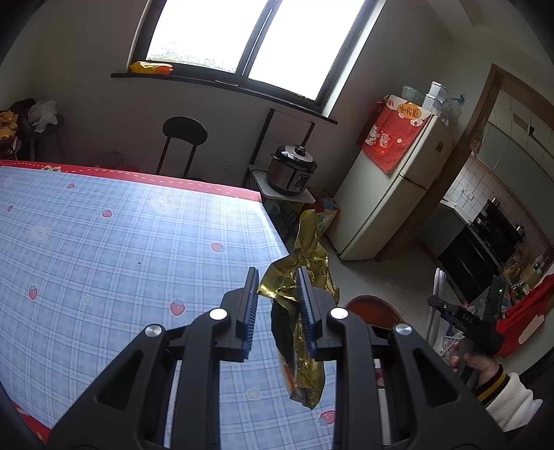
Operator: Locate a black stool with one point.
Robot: (185, 138)
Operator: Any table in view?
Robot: yes
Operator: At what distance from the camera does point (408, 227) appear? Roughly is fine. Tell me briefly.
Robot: 6 ft or so.
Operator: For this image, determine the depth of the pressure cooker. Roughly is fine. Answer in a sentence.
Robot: The pressure cooker sits about 4 ft away.
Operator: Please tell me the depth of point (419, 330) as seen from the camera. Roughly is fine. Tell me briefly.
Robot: Looks like 5 ft.
